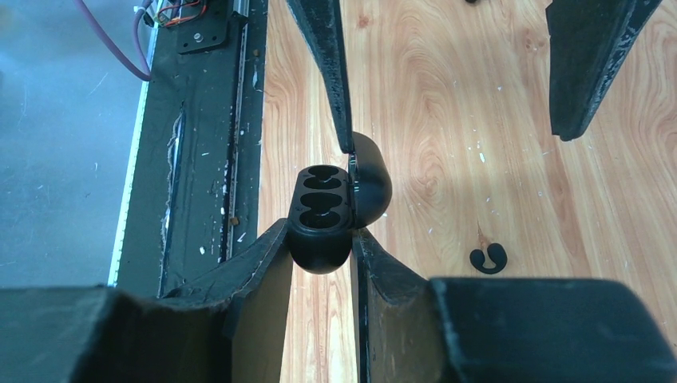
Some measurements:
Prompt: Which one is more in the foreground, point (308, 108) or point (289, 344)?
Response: Point (289, 344).

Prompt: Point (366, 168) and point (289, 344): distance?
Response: 22.5 centimeters.

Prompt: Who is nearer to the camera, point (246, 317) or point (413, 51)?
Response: Point (246, 317).

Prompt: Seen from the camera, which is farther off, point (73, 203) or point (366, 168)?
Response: Point (73, 203).

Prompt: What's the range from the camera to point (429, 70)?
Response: 33.6 centimeters.

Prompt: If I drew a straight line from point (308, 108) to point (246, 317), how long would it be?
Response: 30.7 centimeters.

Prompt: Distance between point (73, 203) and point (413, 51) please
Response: 41.9 centimeters.

